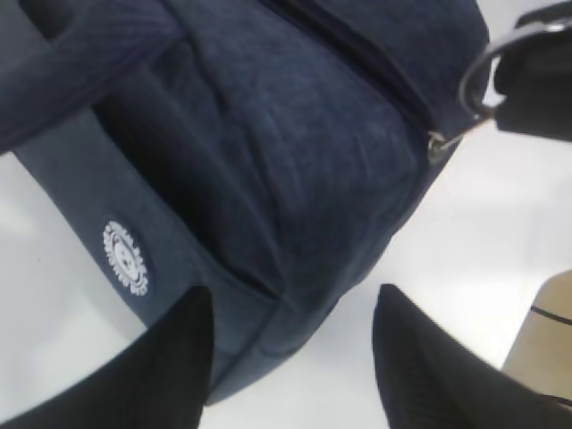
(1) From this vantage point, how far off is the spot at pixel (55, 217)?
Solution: approx. 26.4 centimeters
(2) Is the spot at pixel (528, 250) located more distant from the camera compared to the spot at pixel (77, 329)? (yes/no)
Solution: yes
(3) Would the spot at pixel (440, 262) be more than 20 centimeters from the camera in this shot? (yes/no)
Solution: yes
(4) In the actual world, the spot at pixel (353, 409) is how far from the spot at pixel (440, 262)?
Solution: approx. 12.1 centimeters
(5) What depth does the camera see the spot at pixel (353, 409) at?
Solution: approx. 26.2 centimeters
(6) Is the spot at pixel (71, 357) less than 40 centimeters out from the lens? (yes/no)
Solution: yes
